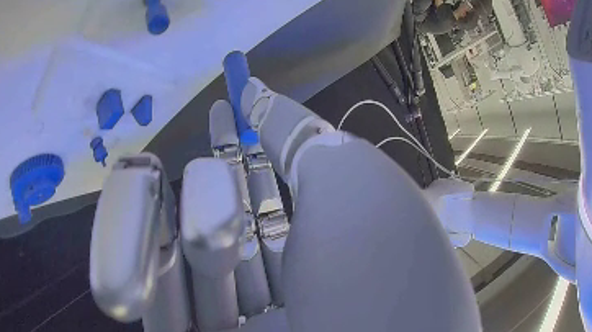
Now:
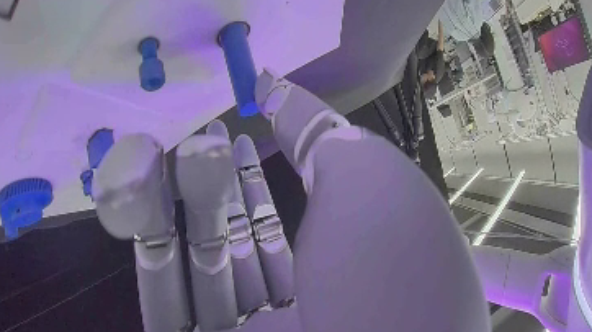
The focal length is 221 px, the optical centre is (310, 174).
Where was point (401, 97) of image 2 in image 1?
[399, 53]
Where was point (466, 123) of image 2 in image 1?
[469, 83]
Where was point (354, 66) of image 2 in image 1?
[347, 17]
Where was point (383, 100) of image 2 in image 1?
[381, 58]
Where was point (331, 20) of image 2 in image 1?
out of view
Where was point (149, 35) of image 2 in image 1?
out of view
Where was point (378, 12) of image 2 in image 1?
out of view
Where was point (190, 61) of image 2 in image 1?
[190, 11]
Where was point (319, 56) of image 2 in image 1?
[312, 5]
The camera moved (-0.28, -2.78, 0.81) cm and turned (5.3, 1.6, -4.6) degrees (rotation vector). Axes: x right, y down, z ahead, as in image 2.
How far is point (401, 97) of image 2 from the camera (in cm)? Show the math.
In image 1: (399, 53)
Lens distortion: too large to triangulate
Depth by eye ≈ 66.8 cm
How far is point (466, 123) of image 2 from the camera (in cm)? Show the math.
In image 1: (469, 83)
Lens distortion: too large to triangulate
Depth by eye ≈ 293.2 cm
